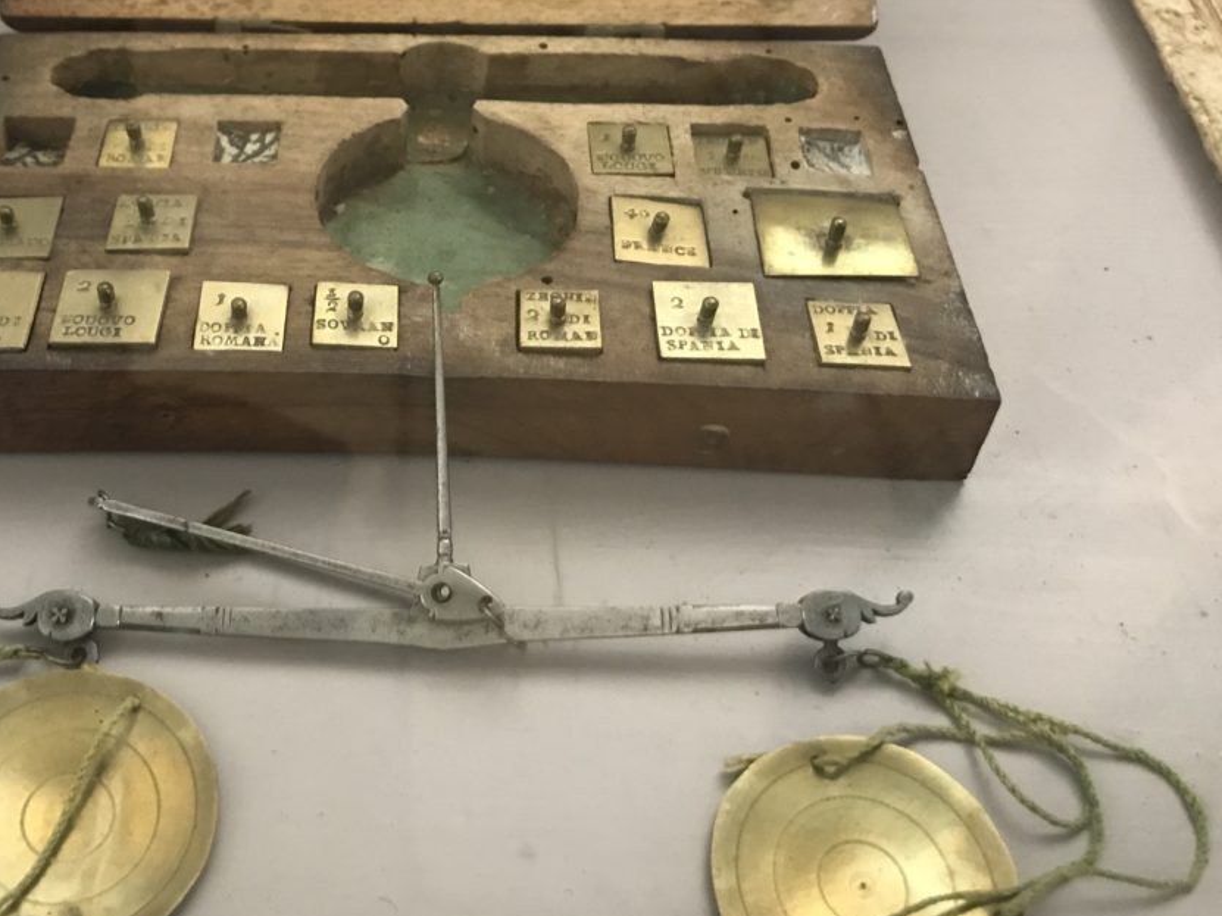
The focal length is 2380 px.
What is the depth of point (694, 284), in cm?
46.3
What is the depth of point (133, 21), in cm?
51.4
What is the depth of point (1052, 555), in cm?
46.0
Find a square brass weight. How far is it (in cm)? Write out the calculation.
Pixel: (831, 235)
Opposite edges: (758, 222), (912, 247)
Span in pixels = sqrt((912 - 758)^2 + (247 - 222)^2) = 156 px
True span: about 3.1 cm
Depth = focal length * true span / span in pixels = 2380 * 3.1 / 156 = 47.3 cm
